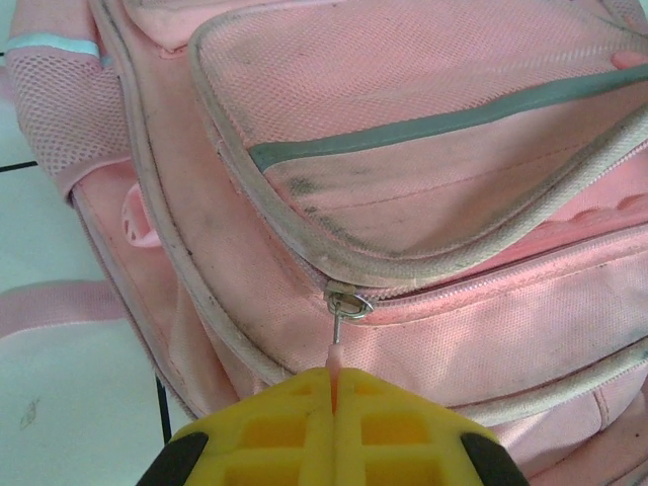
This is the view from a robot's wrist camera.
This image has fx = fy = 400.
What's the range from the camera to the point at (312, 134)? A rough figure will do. 14 cm.
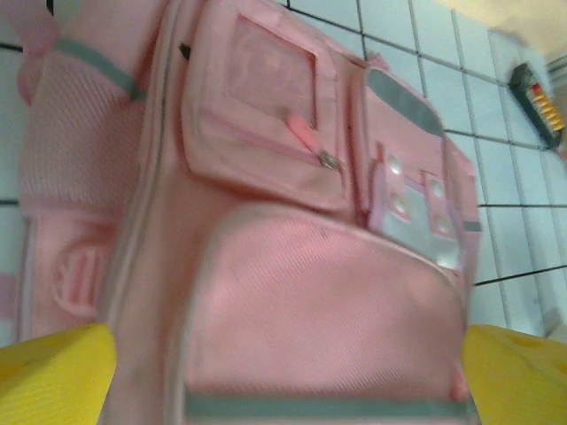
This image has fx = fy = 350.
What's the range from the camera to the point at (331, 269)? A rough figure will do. 19 cm.
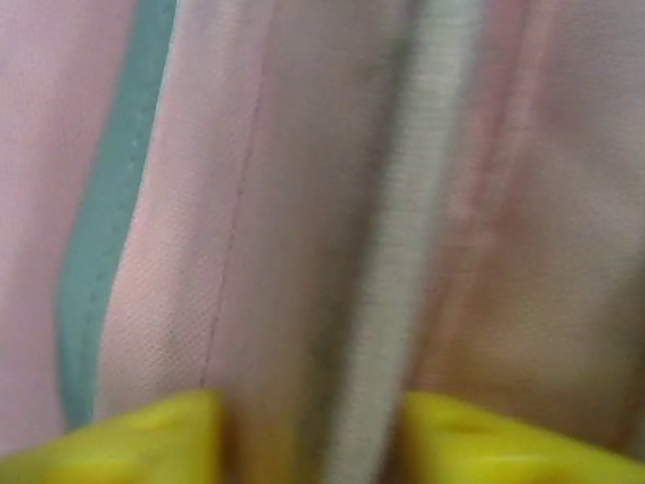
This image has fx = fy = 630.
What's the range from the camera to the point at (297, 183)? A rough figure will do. 9 cm.
